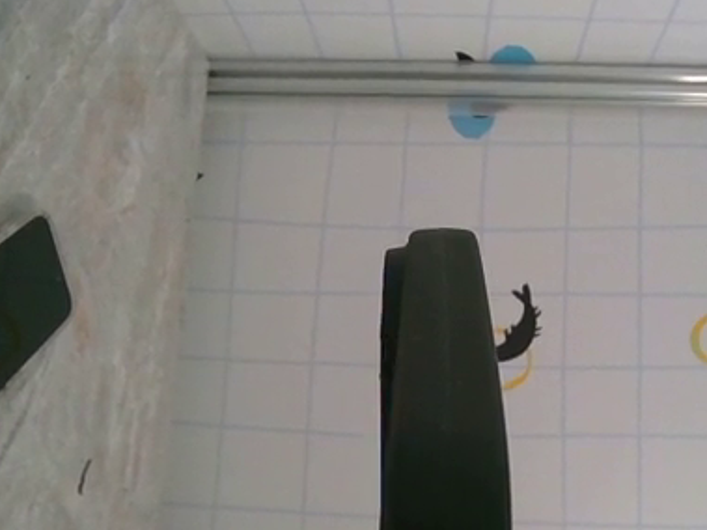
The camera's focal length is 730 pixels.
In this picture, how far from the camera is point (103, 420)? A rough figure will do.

It's about 0.54 metres away.

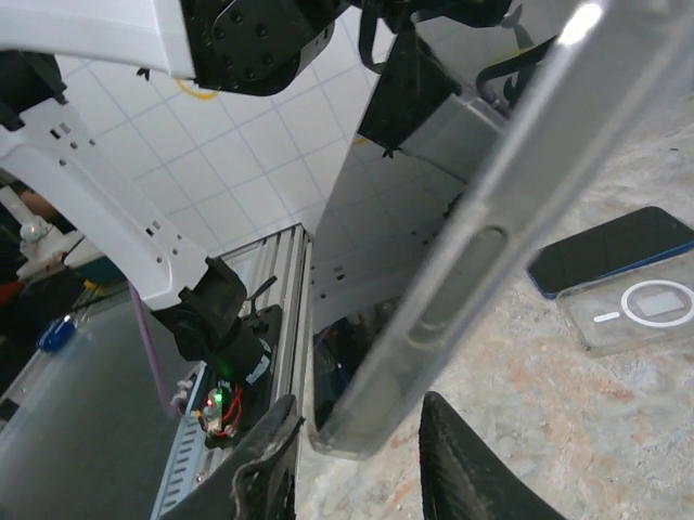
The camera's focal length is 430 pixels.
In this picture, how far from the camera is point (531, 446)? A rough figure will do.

It's about 0.32 metres away.

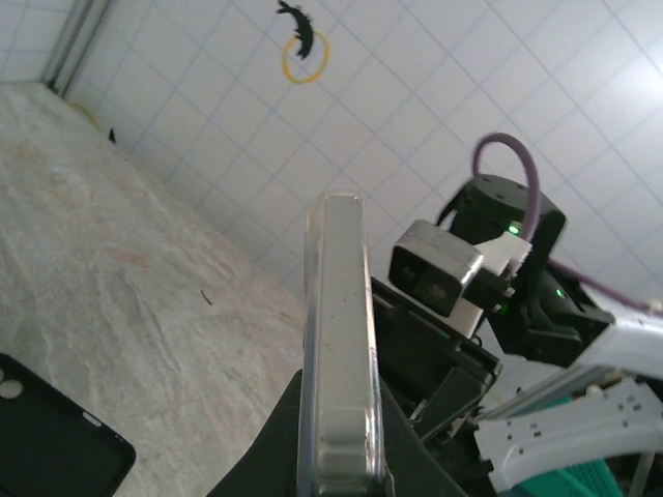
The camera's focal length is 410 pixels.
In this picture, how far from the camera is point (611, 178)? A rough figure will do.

It's about 0.63 metres away.

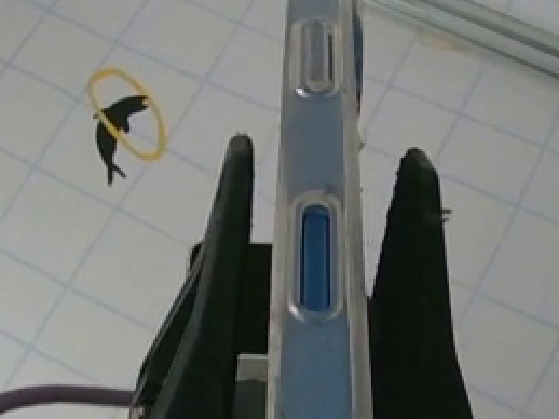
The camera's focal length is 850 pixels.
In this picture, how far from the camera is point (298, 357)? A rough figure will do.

It's about 0.09 metres away.

